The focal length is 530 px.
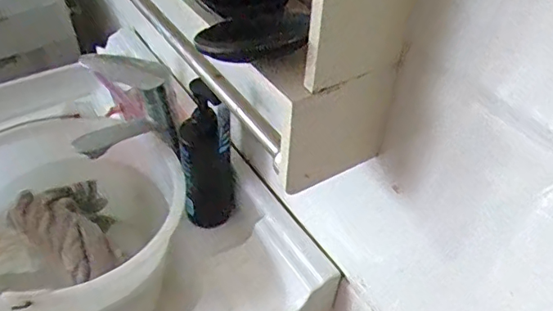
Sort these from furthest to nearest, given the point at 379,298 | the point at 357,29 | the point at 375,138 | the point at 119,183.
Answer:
the point at 119,183
the point at 379,298
the point at 375,138
the point at 357,29

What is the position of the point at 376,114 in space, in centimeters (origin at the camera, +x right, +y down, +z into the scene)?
(7.8, -3.2, 41.3)

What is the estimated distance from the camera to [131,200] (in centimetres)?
73.7

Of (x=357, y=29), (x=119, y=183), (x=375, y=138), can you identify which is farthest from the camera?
(x=119, y=183)

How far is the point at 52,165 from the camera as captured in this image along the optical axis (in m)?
0.73

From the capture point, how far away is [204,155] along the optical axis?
678 mm

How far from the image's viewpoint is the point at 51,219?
2.146 feet

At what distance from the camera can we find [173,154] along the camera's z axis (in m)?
0.69

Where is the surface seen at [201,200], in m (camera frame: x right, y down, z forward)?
(-0.100, 0.060, 0.705)

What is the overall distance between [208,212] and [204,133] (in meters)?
0.11

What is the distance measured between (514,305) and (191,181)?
16.27 inches

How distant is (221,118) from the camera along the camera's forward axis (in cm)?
63.2

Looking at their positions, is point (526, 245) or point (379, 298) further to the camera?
point (379, 298)

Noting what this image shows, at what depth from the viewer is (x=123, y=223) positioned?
0.75 meters

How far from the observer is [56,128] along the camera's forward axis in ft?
2.28

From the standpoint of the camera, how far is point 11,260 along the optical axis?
61.6cm

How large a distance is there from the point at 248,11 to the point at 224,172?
1.098 feet

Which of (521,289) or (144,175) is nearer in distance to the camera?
(521,289)

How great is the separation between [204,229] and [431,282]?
0.33 m

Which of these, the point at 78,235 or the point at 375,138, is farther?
the point at 78,235

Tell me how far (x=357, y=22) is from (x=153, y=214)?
506 millimetres

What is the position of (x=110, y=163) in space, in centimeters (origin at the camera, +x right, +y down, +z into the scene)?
(-21.7, 1.0, 68.9)

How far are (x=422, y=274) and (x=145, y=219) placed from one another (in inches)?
16.82
